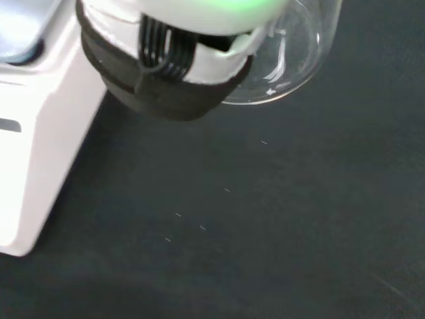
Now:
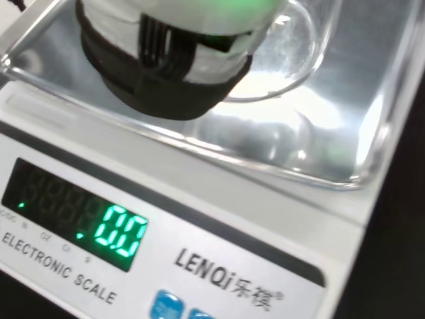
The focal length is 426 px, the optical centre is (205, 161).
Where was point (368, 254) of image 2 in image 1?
[101, 123]
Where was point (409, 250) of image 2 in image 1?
[129, 114]
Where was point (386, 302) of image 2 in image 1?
[111, 149]
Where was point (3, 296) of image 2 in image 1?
out of view
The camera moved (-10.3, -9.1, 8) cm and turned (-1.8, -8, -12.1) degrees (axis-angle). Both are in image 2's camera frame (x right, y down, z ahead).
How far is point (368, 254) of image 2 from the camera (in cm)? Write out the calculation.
In image 1: (101, 123)
Lens distortion: small
Corrected for the turn = (101, 123) rotated by (1.8, 8, 12.1) degrees = (173, 96)
Shift in x = 173 - 368 = -195 px
Pixels from centre = 173 - 205 = -32 px
Depth = (focal length · move right - pixels from centre · move ahead) / shift = (426 · (-10.3) - (-32) · 8) / (-195) = (-4387.8 - (-256)) / (-195) = -4131.8 / (-195) = 21.2 cm
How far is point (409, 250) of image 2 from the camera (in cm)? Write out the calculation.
In image 1: (129, 114)
Lens distortion: small
Corrected for the turn = (129, 114) rotated by (1.8, 8, 12.1) degrees = (201, 93)
Shift in x = 201 - 409 = -208 px
Pixels from centre = 201 - 205 = -4 px
Depth = (focal length · move right - pixels from centre · move ahead) / shift = (426 · (-10.3) - (-4) · 8) / (-208) = (-4387.8 - (-32)) / (-208) = -4355.8 / (-208) = 20.9 cm
